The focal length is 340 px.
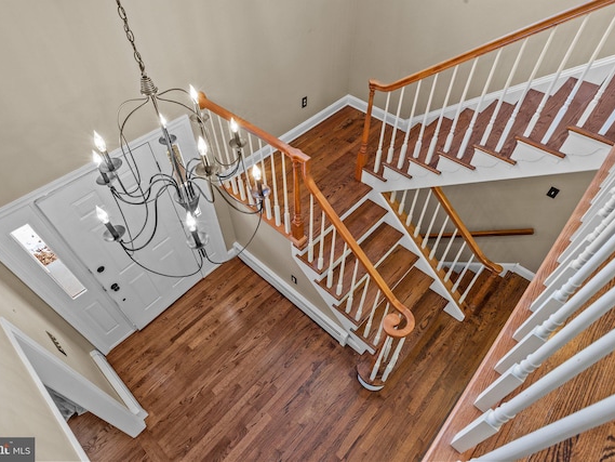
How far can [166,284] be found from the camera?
12.9 ft

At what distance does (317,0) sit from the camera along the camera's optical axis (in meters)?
3.57

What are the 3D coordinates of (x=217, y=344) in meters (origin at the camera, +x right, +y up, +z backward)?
(-0.97, -1.23, -3.72)

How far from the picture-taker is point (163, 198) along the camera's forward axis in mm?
3394

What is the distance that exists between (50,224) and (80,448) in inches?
67.0

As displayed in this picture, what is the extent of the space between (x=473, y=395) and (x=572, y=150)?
2086 mm

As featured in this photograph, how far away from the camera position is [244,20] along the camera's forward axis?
311 cm

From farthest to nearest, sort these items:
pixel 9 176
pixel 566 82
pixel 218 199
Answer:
pixel 218 199
pixel 566 82
pixel 9 176

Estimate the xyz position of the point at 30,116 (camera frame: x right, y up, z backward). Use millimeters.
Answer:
(-1861, 771, -2302)

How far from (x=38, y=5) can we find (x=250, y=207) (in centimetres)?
211

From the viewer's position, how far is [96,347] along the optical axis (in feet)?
11.6

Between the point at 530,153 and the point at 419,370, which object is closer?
the point at 530,153

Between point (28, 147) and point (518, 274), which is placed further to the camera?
point (518, 274)

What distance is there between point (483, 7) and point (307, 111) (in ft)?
6.90

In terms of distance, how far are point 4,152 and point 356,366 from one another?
3376 millimetres

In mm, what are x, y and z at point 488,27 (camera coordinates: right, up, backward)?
(1672, 1881, -3187)

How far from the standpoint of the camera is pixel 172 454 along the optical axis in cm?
305

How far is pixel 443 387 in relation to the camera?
3.30 m

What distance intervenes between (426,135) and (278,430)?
3203 millimetres

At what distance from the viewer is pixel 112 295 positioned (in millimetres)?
3460

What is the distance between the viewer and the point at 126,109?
2730mm

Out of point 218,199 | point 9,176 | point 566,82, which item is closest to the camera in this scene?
point 9,176

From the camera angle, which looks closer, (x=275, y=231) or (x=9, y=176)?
(x=9, y=176)
